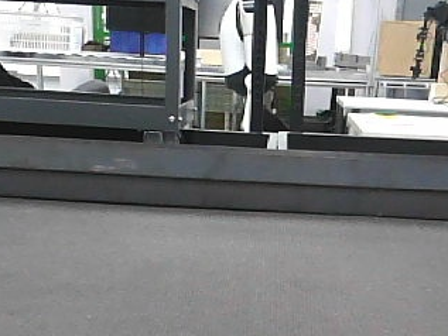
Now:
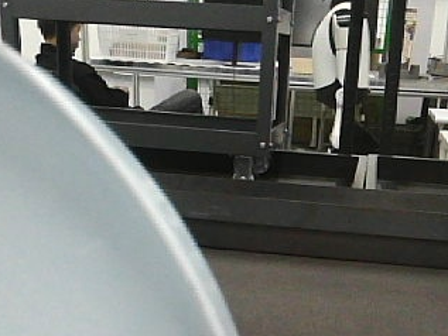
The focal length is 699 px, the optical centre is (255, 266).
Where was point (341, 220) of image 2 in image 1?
[251, 170]
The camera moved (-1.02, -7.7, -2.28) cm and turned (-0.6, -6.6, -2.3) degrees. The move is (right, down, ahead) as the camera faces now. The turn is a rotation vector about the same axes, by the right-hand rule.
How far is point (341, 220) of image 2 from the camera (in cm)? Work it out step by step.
In image 1: (251, 170)
Lens distortion: small
Corrected for the turn = (251, 170) rotated by (0.6, 6.6, 2.3) degrees = (336, 163)
Parallax in y = 163 - 220 = -57 px
Pixels from centre = 163 - 266 = -103 px
Depth = (focal length × move down - pixels from centre × move ahead) / parallax = (699 × (-7.7) - (-103) × (-2.28)) / (-57) = (-5382.3 - 234.84) / (-57) = -5617.14 / (-57) = 98.5 cm
